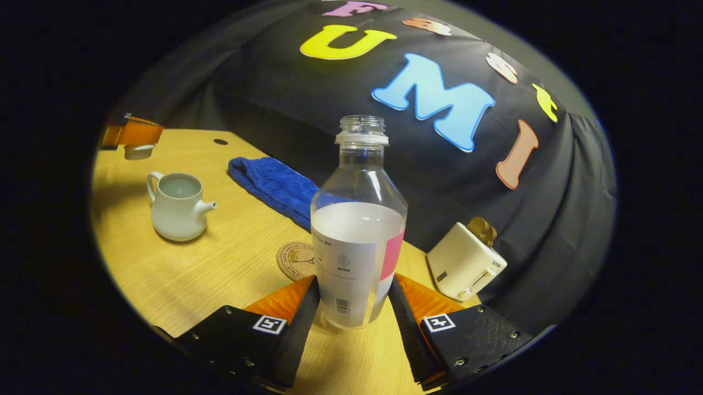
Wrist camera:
Is the distance from the camera to pixel x=343, y=303 greater than the distance to pixel x=442, y=271?
No.
Depth reading at the folded blue towel at pixel x=274, y=186?
37.0cm.
Can you estimate how far the folded blue towel at pixel x=274, y=186 is from the round coaster at pixel x=296, y=260?
21.6cm.
Estimate the distance from the camera to the round coaster at pixel x=296, y=260.
23.2cm.
how far between the white toaster at pixel x=464, y=263 and pixel x=442, y=271
6.7cm.
Find the distance between pixel x=408, y=94 and pixel x=246, y=237.
60.3cm.
Is pixel x=436, y=105 more in the foreground than the white toaster at pixel x=464, y=263?
No.
From where this photo was taken, how far away is pixel x=408, y=94?
43.9cm.
